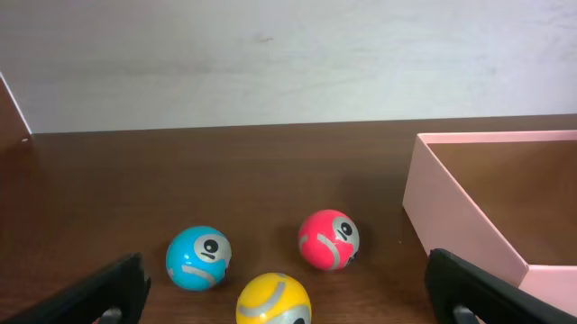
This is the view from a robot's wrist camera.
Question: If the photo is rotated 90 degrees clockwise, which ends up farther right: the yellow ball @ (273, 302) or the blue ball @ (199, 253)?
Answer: the blue ball

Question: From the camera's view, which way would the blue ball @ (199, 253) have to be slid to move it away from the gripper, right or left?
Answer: left

